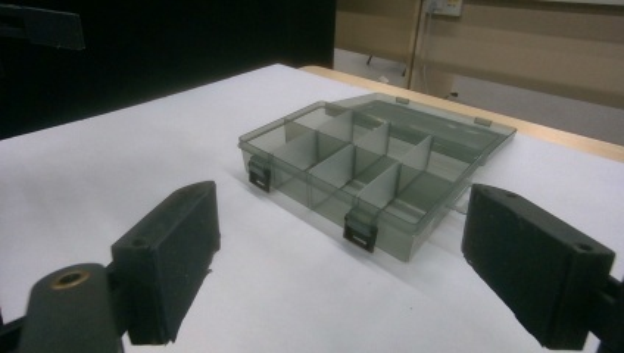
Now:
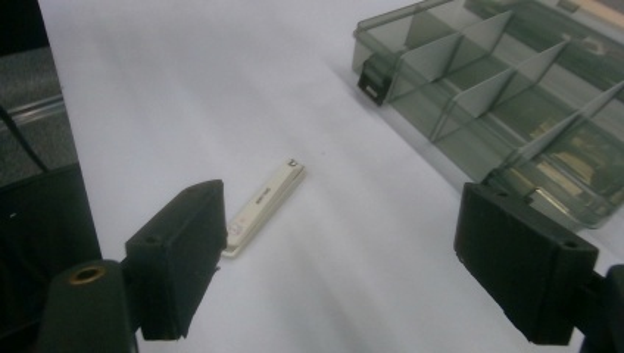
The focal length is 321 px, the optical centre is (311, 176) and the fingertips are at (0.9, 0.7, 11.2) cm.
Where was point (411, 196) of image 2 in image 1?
[298, 252]
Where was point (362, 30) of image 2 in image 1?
[244, 142]
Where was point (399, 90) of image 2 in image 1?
[281, 178]
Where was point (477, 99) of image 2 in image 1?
[334, 170]
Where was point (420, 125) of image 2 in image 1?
[300, 199]
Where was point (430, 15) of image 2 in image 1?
[296, 123]
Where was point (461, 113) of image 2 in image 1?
[320, 182]
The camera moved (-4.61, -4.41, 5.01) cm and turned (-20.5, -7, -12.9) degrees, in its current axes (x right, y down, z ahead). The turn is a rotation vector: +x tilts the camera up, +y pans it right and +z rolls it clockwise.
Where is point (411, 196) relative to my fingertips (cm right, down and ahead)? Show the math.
Match in image 1: (298, 252)
Lens distortion: small
Without the rotation = (298, 252) rotated by (20.5, 7, 12.9) degrees = (334, 136)
Parallax in x = 334 - 411 = -77 px
Pixels from centre = 334 - 311 = 23 px
Depth = (focal length * move right - pixels from centre * move ahead) / parallax = (321 * (-4.61) - 23 * 5.01) / (-77) = (-1479.81 - 115.23) / (-77) = -1595.04 / (-77) = 20.7 cm
Right of the camera = (x - centre x) * depth / focal length = (411 - 311) * 20.7 / 321 = 6.4 cm
Down from the camera = (y - centre y) * depth / focal length = (196 - 176) * 20.7 / 321 = 1.3 cm
From the fingertips = (right, down, depth) - fingertips = (6.4, 1.3, 20.7) - (0.9, 0.7, 11.2) = (5.5, 0.6, 9.5) cm
Between the fingers? no
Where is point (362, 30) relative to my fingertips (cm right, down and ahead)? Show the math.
Match in image 1: (244, 142)
Lens distortion: small
Without the rotation = (244, 142) rotated by (20.5, 7, 12.9) degrees = (303, 7)
Parallax in x = 303 - 362 = -59 px
Pixels from centre = 303 - 311 = -8 px
Depth = (focal length * move right - pixels from centre * move ahead) / parallax = (321 * (-4.61) - (-8) * 5.01) / (-59) = (-1479.81 - (-40.08)) / (-59) = -1439.73 / (-59) = 24.4 cm
Right of the camera = (x - centre x) * depth / focal length = (362 - 311) * 24.4 / 321 = 3.9 cm
Down from the camera = (y - centre y) * depth / focal length = (30 - 176) * 24.4 / 321 = -11.1 cm
From the fingertips = (right, down, depth) - fingertips = (3.9, -11.1, 24.4) - (0.9, 0.7, 11.2) = (3.0, -11.8, 13.2) cm
Between the fingers? no
